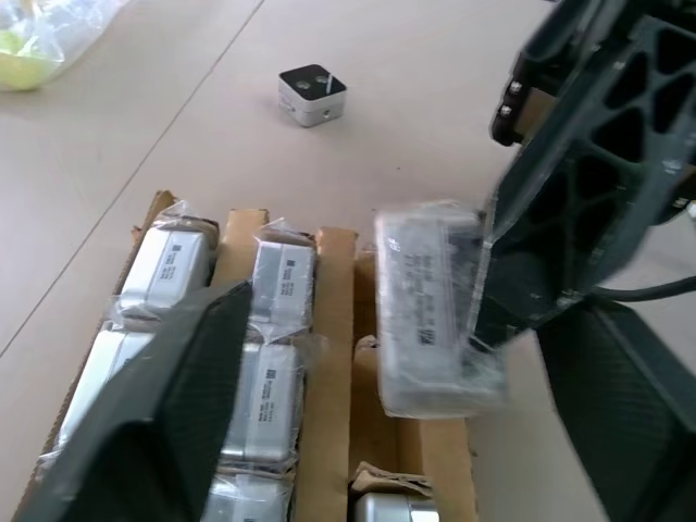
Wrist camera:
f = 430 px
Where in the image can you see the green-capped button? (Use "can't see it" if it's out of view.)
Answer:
can't see it
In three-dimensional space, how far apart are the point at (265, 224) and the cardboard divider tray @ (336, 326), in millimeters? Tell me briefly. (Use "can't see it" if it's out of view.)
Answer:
Estimated: 57 mm.
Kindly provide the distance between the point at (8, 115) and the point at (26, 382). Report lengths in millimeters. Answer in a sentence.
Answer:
It's about 178 mm.
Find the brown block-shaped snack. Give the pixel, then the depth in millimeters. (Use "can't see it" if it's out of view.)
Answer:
can't see it
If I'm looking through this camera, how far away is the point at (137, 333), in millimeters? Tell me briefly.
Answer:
153 mm.
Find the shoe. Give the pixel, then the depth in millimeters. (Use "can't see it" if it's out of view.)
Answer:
can't see it
